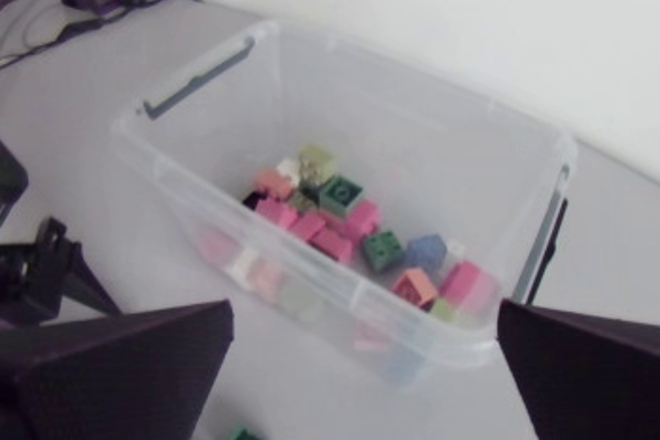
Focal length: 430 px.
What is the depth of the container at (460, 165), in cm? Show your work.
Physical span: about 21.9 cm
Edges: (278, 303), (385, 58)
Span in pixels = sqrt((385 - 278)^2 + (303 - 58)^2) = 267 px
Depth = focal length * physical span / span in pixels = 430 * 21.9 / 267 = 35.3 cm
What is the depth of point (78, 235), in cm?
39.7
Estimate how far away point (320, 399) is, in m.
0.320
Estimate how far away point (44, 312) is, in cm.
24.9
